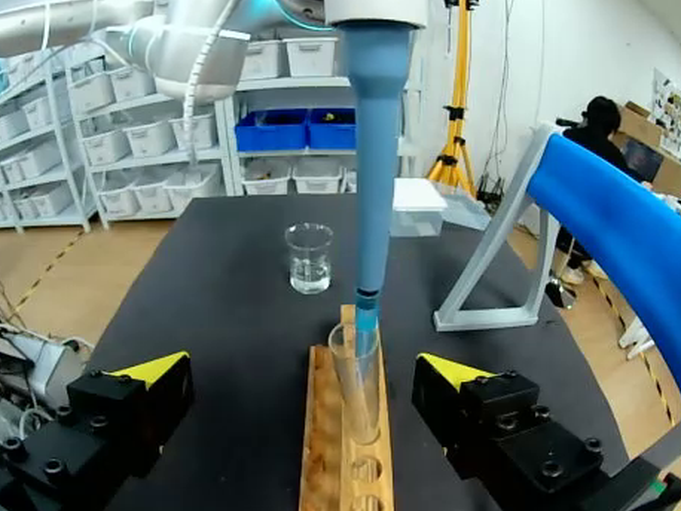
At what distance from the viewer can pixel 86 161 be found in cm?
165.4

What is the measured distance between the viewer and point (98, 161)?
167.2 cm

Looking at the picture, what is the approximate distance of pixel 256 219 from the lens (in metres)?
0.621

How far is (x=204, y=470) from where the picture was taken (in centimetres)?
23.0

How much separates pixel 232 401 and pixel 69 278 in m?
2.059

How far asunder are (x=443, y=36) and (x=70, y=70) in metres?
2.676

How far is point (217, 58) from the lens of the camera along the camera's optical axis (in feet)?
0.894

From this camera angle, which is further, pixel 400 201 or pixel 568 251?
pixel 568 251

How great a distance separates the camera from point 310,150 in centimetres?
174.2

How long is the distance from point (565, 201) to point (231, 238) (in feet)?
1.724

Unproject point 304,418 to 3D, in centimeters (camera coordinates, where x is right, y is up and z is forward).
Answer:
(-3.4, -16.8, 29.2)

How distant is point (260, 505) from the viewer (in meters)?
0.209

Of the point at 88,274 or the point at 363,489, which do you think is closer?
the point at 363,489

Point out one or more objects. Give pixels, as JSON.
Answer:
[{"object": "test tube", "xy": [357, 392]}]

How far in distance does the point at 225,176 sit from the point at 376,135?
2.001 meters

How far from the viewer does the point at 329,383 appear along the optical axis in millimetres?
309

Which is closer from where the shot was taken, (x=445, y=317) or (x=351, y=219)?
(x=445, y=317)

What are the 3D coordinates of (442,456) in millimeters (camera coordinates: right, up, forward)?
(106, -198, 252)
